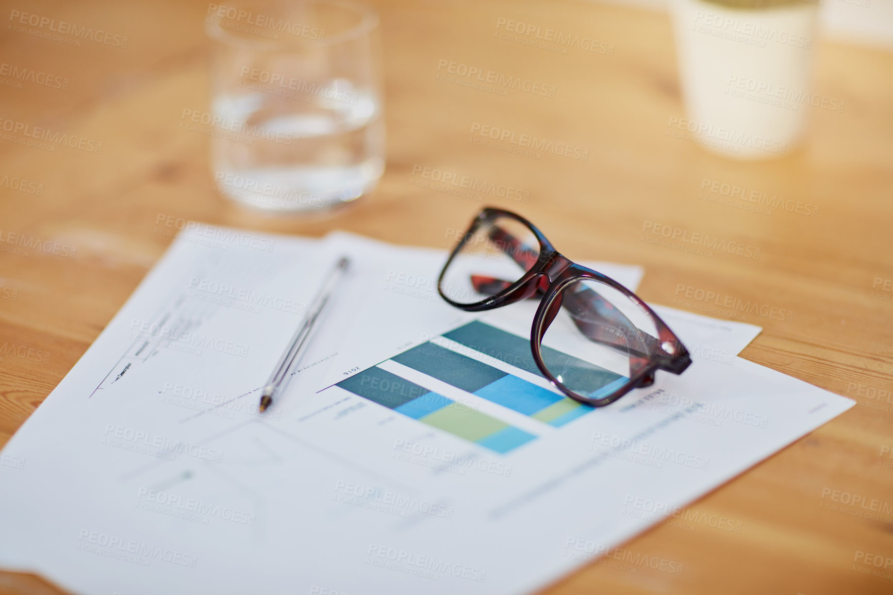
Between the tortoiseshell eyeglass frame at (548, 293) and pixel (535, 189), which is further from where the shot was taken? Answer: My answer is pixel (535, 189).
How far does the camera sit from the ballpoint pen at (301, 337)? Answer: Somewhere near 56.5 centimetres.
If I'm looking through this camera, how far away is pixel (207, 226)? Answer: Around 67.6 centimetres.
